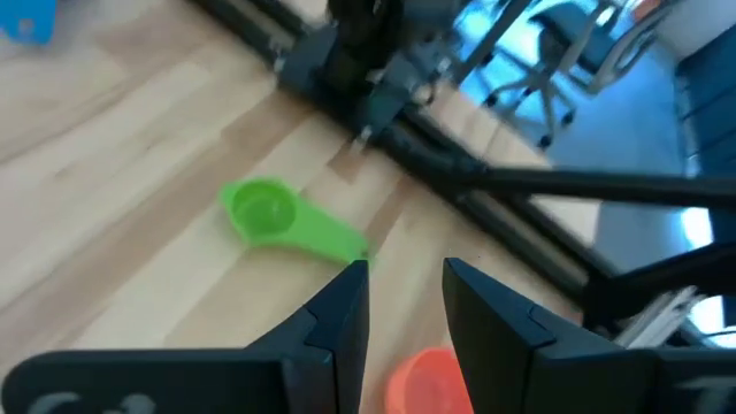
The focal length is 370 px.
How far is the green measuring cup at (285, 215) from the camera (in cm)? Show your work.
Actual size ≈ 10.7 cm
Edge pixels: (223, 204), (354, 229)
Size in the image = √((354 − 223)² + (229 − 204)²) = 133 px
Depth = focal length × actual size ÷ size in the image = 370 × 10.7 ÷ 133 = 29.8 cm
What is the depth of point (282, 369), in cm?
3.5
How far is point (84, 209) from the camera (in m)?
0.256
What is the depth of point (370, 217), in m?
0.351
